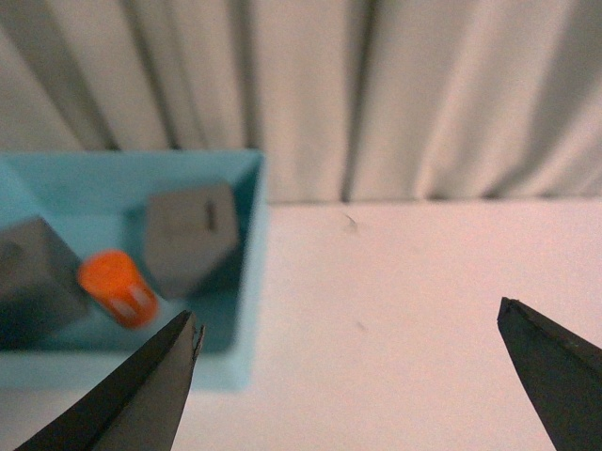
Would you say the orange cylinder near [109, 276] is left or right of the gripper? Left
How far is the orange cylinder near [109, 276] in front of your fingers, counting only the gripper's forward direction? 0.193 metres
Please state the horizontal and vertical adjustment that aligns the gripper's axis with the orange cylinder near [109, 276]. 0.182 metres left, 0.135 metres down
